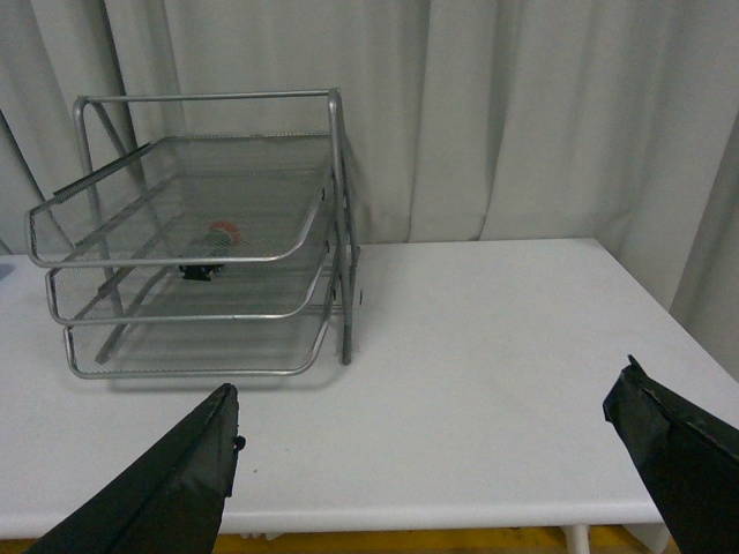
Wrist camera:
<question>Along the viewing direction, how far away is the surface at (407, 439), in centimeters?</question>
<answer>~41.4cm</answer>
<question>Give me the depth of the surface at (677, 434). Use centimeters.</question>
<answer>~8.1cm</answer>
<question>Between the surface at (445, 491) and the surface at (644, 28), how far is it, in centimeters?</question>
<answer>~59.9cm</answer>
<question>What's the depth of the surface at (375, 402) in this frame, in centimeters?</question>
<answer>~45.4cm</answer>
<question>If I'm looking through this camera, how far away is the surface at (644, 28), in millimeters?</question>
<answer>~571mm</answer>
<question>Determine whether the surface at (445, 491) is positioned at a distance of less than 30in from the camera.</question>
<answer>Yes</answer>
